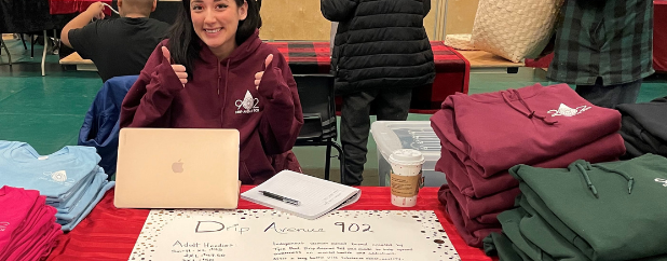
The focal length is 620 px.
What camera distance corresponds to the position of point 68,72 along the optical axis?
6790mm

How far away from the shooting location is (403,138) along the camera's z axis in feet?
8.01

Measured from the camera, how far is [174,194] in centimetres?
147

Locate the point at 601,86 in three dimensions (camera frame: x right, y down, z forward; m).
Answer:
(1.15, -0.19, 2.78)

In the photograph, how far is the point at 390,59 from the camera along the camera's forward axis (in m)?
3.05

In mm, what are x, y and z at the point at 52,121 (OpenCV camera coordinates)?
(-2244, -75, 4776)

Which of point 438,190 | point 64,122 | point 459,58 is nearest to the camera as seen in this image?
point 438,190

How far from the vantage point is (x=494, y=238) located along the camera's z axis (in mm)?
1300

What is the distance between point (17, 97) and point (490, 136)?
5356mm

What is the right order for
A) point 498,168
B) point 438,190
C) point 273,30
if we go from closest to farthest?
point 498,168, point 438,190, point 273,30

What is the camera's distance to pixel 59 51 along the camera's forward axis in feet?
24.2

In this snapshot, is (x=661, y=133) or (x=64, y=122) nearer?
(x=661, y=133)

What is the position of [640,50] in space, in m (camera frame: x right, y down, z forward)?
(1.27, -0.33, 2.70)

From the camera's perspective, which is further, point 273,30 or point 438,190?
point 273,30

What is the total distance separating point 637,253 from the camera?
0.99 m

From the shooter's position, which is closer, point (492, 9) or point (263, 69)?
point (263, 69)

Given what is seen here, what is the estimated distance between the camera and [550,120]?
52.9 inches

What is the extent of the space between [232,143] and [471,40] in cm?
231

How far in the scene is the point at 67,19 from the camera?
6.86 m

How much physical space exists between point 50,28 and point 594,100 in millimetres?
5975

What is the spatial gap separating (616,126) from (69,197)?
122 centimetres

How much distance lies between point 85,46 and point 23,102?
7.80 feet

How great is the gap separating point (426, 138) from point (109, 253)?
1431 mm
